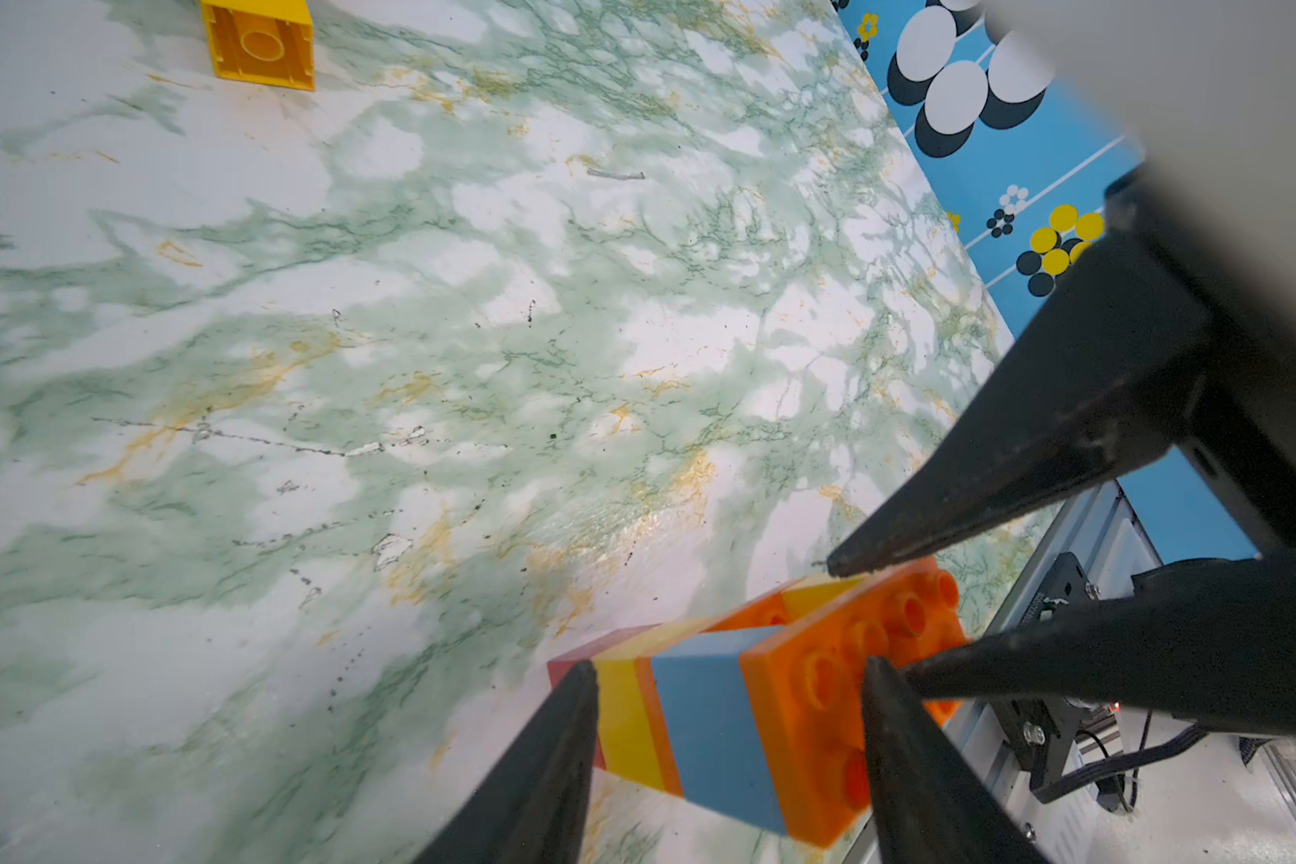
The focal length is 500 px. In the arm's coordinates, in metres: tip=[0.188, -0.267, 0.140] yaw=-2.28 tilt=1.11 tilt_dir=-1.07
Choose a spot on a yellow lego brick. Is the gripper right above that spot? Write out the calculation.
Yellow lego brick: at (257, 14)
Where the gripper would land: (522, 698)
Gap right in the picture ≈ -0.152 m
Gap up in the picture ≈ 0.214 m
Picture right, in the arm's axes = (cos(yaw), sin(yaw)) = (cos(-2.28), sin(-2.28)) = (-0.651, -0.759)
Picture up, in the arm's axes = (-sin(yaw), cos(yaw)) = (0.759, -0.651)
Move = gap right × picture right + gap up × picture up = -0.152 × (-0.651, -0.759) + 0.214 × (0.759, -0.651) = (0.261, -0.024) m
Goal = tip + move = (0.188, -0.267) + (0.261, -0.024) = (0.449, -0.291) m
Length of the move = √(0.261² + (-0.024)²) = 0.262 m
Lined up (within 0.02 m)? 0.262 ≥ 0.02, so no
